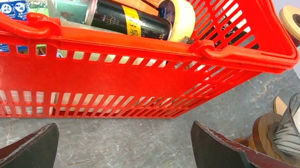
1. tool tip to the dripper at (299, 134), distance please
About 25.0cm.
